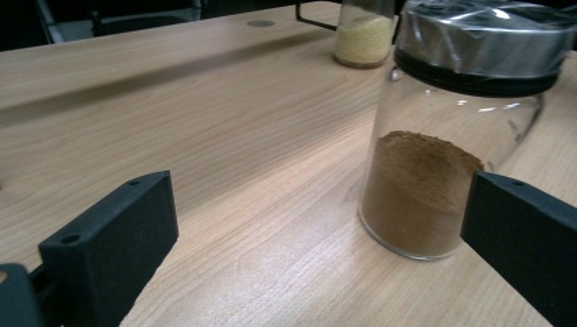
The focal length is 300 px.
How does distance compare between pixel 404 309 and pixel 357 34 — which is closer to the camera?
pixel 404 309

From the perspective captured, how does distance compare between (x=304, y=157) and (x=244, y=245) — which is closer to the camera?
(x=244, y=245)

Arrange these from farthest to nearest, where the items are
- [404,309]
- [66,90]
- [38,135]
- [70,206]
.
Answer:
[66,90]
[38,135]
[70,206]
[404,309]

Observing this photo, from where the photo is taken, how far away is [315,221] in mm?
227

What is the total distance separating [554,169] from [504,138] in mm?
207

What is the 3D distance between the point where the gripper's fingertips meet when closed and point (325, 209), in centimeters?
12.9

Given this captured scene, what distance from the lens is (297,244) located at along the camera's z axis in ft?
0.691

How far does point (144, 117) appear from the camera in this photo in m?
0.347

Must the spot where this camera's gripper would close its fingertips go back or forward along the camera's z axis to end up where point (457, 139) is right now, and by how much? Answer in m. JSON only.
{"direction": "forward", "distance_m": 0.034}

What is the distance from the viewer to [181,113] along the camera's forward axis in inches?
14.02

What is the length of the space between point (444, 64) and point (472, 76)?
13 mm

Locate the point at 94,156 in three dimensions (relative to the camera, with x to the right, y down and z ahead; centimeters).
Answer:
(-18.9, -0.8, 28.7)

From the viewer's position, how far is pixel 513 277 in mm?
75

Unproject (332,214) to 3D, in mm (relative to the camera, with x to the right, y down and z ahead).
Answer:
(35, 40, 234)

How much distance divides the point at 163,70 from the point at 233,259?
37.2 centimetres

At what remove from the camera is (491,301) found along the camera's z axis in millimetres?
179

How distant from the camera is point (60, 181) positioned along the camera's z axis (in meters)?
0.257

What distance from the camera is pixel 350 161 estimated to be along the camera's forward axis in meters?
0.288

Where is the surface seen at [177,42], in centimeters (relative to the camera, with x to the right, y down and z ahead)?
(-21.7, -23.8, 57.8)

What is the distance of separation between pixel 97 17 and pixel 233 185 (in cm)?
139.5

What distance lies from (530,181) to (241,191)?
0.263 metres

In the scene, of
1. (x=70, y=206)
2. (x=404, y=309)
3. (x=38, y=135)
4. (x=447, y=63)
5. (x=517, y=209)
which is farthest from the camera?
(x=38, y=135)

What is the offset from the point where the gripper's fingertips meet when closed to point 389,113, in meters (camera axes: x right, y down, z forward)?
(0.049, -0.037, 0.058)

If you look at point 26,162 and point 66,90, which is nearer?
point 26,162

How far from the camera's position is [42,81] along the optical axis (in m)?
0.422

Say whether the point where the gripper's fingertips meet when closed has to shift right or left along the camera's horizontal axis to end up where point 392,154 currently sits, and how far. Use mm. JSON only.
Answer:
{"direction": "right", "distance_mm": 52}
